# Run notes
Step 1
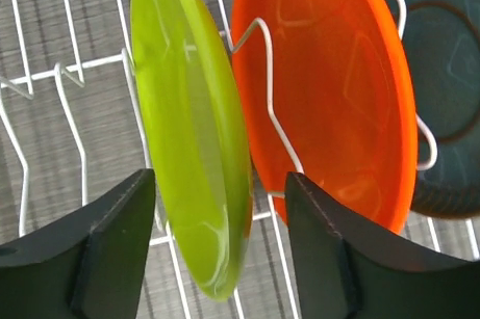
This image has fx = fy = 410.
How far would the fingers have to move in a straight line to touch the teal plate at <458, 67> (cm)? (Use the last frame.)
12
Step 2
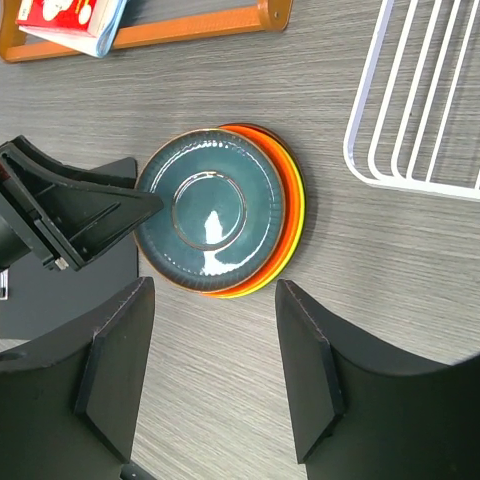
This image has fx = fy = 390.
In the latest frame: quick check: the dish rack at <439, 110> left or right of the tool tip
right
